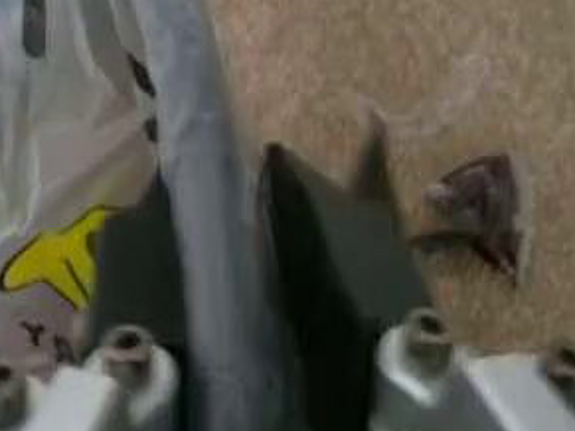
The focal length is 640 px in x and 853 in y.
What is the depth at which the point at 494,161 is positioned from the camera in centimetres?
33.2

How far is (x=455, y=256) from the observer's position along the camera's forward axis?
329mm

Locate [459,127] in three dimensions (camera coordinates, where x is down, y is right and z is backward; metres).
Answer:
(-0.033, 0.084, -0.344)

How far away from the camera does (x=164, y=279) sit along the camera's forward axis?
0.306ft

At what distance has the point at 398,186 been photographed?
0.350 m

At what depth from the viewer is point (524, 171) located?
325mm

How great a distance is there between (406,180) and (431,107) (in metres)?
0.032

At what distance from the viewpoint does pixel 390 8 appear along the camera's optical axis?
14.89 inches

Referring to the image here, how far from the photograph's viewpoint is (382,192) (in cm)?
35.1

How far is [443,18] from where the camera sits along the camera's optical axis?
0.362 meters

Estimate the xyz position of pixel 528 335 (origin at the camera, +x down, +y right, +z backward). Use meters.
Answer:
(0.039, 0.103, -0.309)

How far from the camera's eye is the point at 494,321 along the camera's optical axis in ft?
1.032

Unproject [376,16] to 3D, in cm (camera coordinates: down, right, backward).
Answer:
(-8.5, 4.8, -38.1)

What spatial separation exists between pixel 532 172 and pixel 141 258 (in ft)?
0.863
